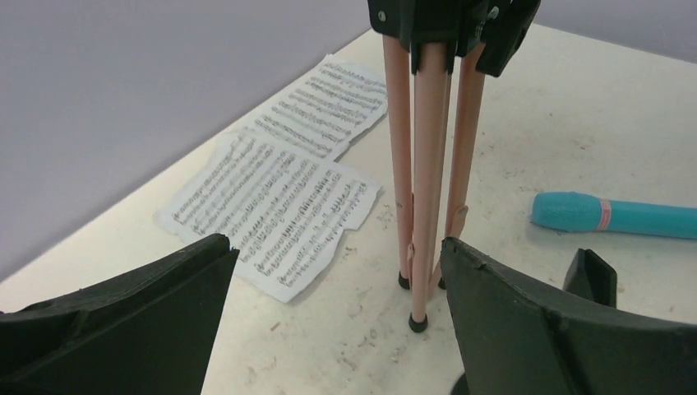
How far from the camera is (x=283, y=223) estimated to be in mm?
489

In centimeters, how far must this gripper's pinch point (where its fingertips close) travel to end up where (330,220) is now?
33.0

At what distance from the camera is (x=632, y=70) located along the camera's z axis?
559mm

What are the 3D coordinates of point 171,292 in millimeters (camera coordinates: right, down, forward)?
(-49, 25, 98)

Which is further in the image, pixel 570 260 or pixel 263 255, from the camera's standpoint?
pixel 263 255

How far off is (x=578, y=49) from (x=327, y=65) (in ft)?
1.469

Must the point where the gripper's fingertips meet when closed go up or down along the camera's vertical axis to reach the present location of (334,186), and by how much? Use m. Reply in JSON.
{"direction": "up", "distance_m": 0.039}

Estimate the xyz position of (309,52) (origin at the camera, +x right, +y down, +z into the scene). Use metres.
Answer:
(-0.072, -0.290, 0.688)

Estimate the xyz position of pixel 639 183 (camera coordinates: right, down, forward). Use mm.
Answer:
(365, -22, 438)

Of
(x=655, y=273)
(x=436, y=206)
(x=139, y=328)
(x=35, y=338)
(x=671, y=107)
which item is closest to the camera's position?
(x=35, y=338)

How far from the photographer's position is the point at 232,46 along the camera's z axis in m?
0.578

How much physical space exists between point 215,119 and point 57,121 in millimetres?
225

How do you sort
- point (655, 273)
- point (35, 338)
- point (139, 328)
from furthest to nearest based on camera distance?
point (655, 273)
point (139, 328)
point (35, 338)

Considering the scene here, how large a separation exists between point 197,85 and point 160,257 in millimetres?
277

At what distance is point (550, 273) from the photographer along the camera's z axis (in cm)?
39.0

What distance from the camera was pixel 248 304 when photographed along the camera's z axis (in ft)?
1.401

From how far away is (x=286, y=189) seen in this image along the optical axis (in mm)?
516

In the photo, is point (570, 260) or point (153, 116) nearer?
point (570, 260)

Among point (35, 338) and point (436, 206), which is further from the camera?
point (436, 206)

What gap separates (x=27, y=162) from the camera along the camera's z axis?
0.465m

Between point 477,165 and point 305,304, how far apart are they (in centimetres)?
29.8

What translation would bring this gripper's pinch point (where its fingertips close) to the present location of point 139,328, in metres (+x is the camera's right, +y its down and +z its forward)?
(-0.044, 0.013, -0.066)

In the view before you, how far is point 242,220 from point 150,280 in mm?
419

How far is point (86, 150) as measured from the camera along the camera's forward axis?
0.506m

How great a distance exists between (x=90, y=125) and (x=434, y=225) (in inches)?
19.89

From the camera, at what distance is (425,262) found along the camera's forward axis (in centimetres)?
26.8

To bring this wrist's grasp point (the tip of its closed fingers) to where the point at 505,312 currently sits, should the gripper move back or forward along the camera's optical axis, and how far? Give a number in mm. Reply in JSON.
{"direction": "back", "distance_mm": 62}
